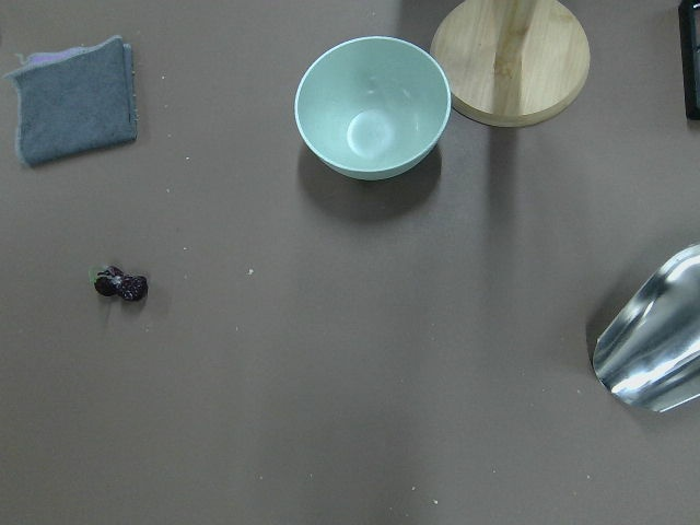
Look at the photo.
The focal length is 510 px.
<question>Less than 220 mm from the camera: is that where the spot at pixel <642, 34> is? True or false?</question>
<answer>False</answer>
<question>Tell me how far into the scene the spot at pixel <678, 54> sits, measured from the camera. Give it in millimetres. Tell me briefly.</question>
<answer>Its depth is about 479 mm.</answer>
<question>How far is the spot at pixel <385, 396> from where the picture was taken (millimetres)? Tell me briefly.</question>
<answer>Roughly 420 mm.</answer>
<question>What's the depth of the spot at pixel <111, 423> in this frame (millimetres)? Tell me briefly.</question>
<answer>About 438 mm from the camera.</answer>
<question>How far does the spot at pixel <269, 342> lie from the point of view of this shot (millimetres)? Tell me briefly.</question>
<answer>About 443 mm.</answer>
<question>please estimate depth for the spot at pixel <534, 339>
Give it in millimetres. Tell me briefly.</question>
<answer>Its depth is about 420 mm.</answer>
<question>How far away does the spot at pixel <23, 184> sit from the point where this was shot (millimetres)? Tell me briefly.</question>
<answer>Close to 516 mm.</answer>
